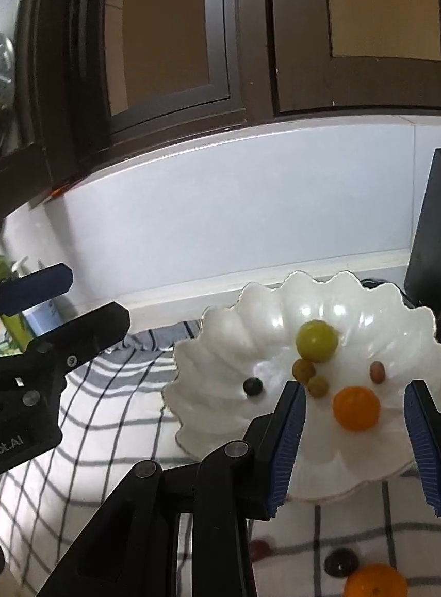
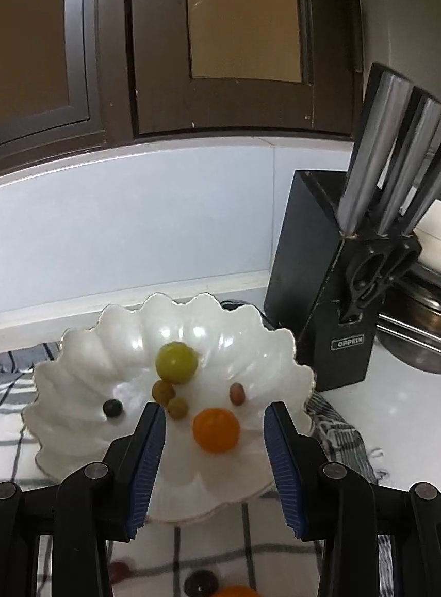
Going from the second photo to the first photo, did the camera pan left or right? left
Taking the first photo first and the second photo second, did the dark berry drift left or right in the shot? left
